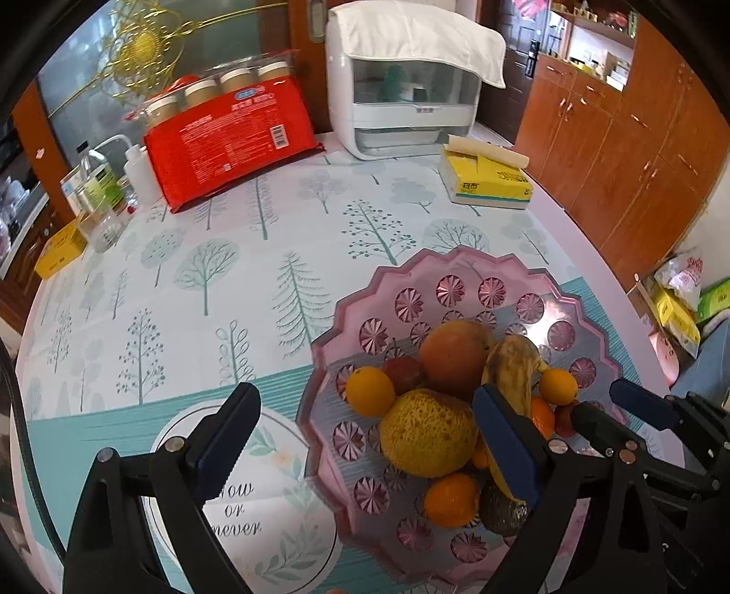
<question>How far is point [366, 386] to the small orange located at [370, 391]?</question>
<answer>Approximately 4 mm.</answer>
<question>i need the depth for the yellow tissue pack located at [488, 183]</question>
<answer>Close to 351 mm.</answer>
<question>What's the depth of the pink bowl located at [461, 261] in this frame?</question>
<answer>243 mm or so.</answer>
